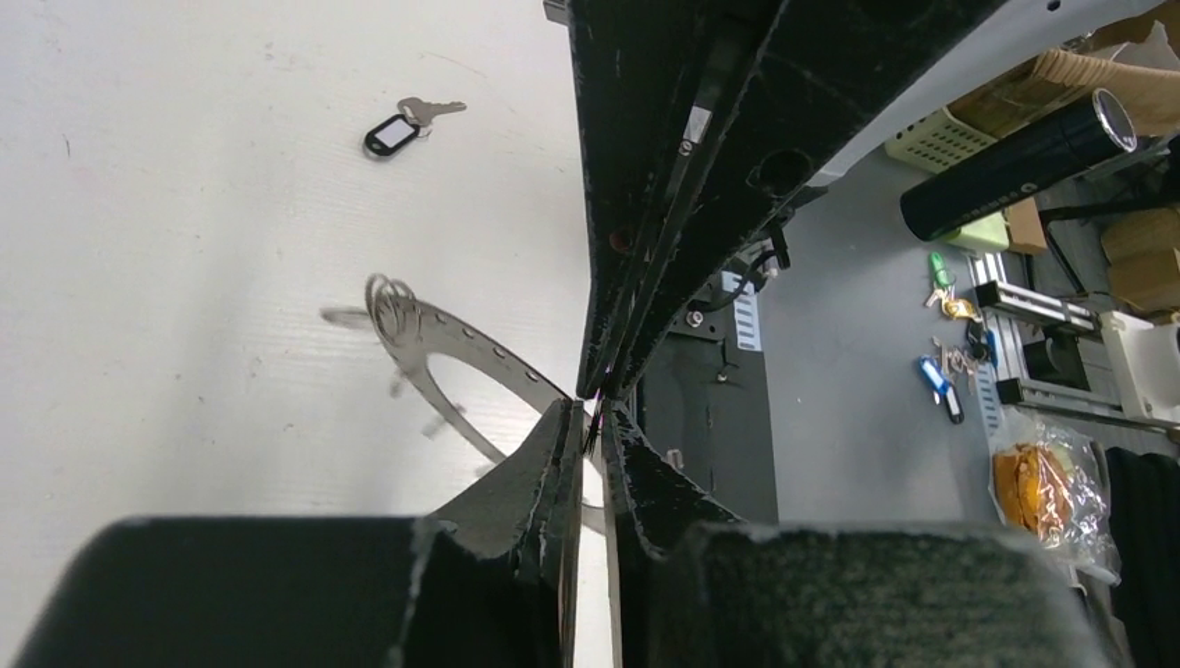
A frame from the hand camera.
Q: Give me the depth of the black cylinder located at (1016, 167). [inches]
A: Approximately 25 in.
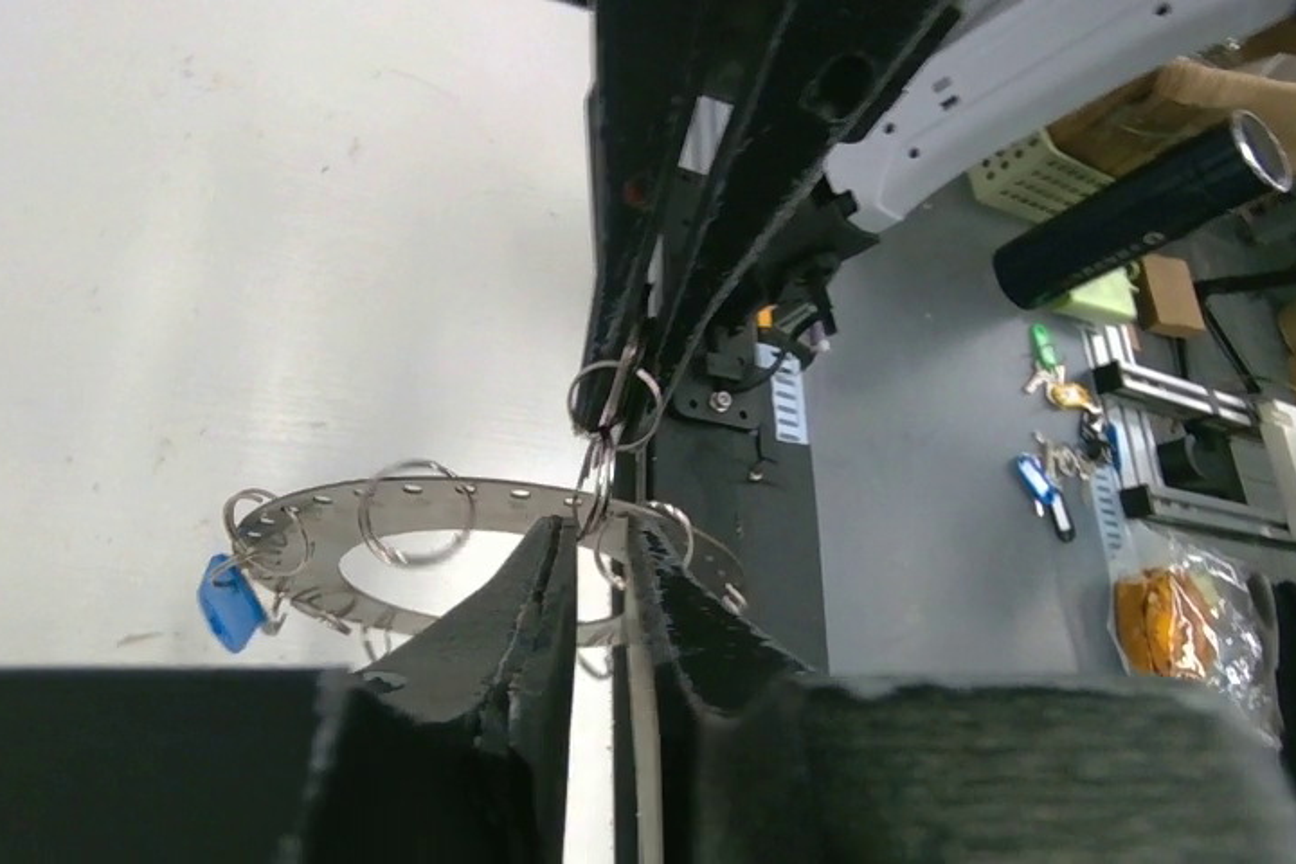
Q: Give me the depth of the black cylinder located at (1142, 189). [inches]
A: Approximately 25 in.
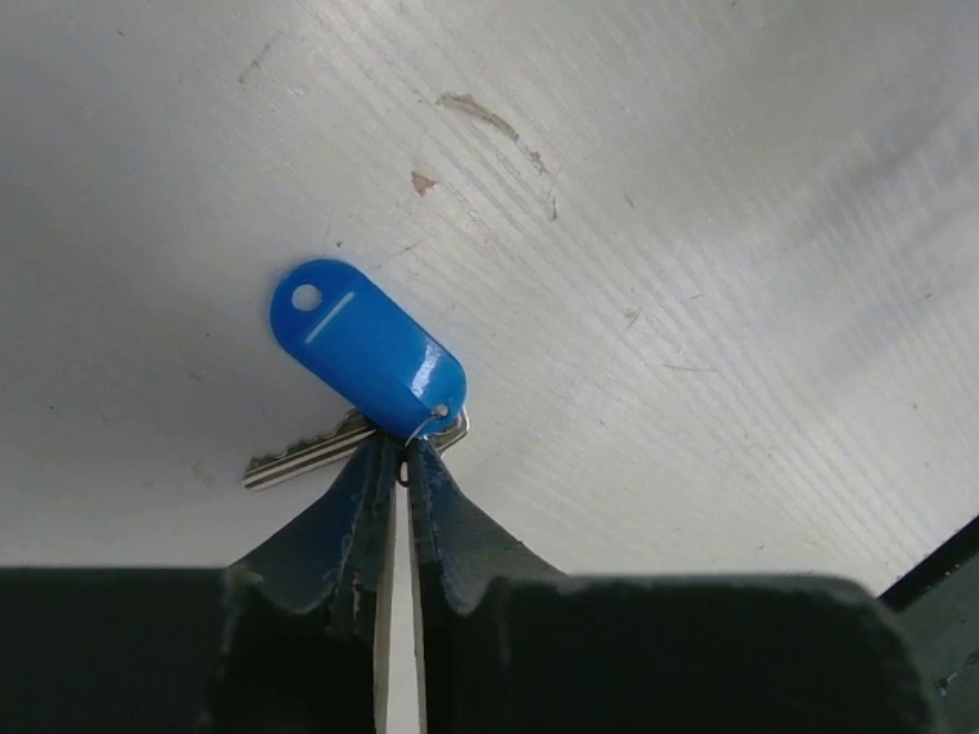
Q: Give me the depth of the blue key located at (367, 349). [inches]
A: Approximately 5 in.
